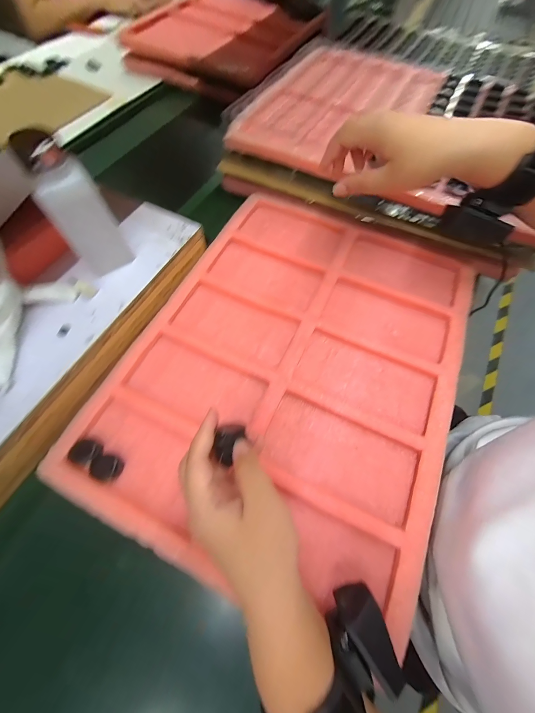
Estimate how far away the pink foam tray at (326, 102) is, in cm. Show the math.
Opposite edges: (224, 144), (445, 76)
Actual span: about 40.1 cm
Span in pixels = sqrt((445 - 224)^2 + (144 - 76)^2) = 231 px
Focal length: about 270 px
Depth = focal length * actual span / span in pixels = 270 * 40.1 / 231 = 46.9 cm
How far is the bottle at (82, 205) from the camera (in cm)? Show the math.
Opposite edges: (40, 155), (119, 269)
Actual span: about 15.1 cm
Span in pixels = sqrt((119 - 40)^2 + (269 - 155)^2) = 139 px
Depth = focal length * actual span / span in pixels = 270 * 15.1 / 139 = 29.3 cm
